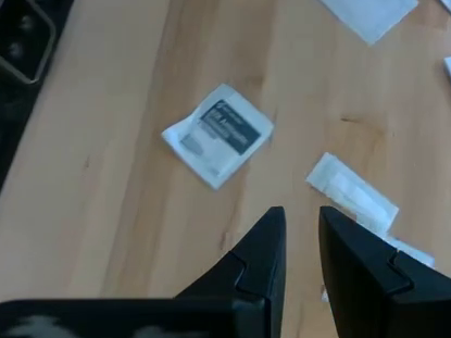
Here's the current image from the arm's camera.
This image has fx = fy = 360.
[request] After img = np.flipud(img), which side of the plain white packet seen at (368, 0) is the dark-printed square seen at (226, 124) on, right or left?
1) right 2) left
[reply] 2
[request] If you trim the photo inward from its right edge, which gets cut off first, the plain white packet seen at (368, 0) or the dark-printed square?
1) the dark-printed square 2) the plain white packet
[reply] 2
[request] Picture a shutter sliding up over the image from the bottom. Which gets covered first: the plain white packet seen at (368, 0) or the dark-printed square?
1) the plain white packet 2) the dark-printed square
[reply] 2
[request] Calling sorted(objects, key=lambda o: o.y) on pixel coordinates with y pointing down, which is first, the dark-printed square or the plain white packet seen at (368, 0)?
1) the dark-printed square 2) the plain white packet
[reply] 2
